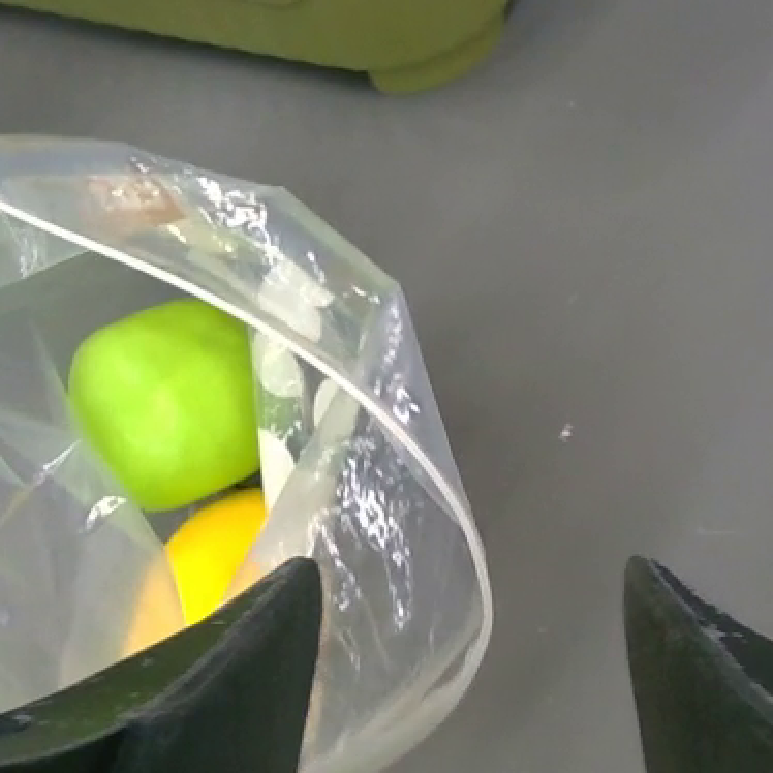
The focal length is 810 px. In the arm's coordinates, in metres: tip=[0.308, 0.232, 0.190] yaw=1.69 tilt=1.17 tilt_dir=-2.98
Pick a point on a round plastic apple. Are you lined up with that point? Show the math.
Round plastic apple: at (158, 377)
Where the gripper would land if lowered vertically: (517, 649)
Gap right in the image ≈ -0.120 m
Gap up in the image ≈ 0.085 m
Image right, in the arm's axes = (cos(yaw), sin(yaw)) = (cos(1.69), sin(1.69)) = (-0.119, 0.993)
Image up, in the arm's axes = (-sin(yaw), cos(yaw)) = (-0.993, -0.119)
Move = gap right × image right + gap up × image up = -0.120 × (-0.119, 0.993) + 0.085 × (-0.993, -0.119) = (-0.070, -0.129) m
New position = tip + move = (0.308, 0.232) + (-0.070, -0.129) = (0.238, 0.103) m
Distance to move = √((-0.070)² + (-0.129)²) = 0.147 m
Lined up (within 0.02 m)? 0.147 ≥ 0.02, so no
